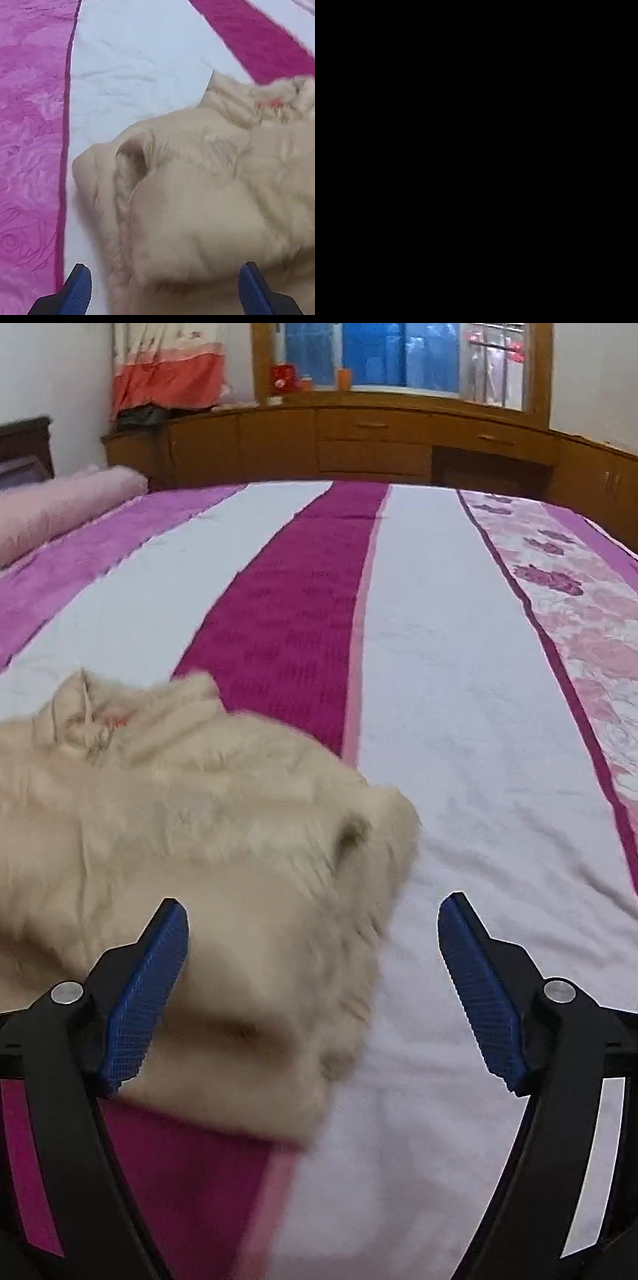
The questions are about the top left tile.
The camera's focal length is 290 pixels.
**Which is the more distant of pixel [170, 30] and pixel [229, 307]?**
Pixel [170, 30].

**Where along the depth axis is the beige puffer jacket @ [283, 191], counting from the camera?**
146 millimetres.

**Tell me the distance between the beige puffer jacket @ [283, 191] and pixel [185, 155].**
62 millimetres.

**I'm trying to figure out how much farther back pixel [252, 83] is than pixel [185, 155]. Any idea?**
250 millimetres.

**please estimate depth for pixel [294, 244]**
133 millimetres.

**Tell me the distance from the camera to pixel [258, 200].**
146 millimetres.

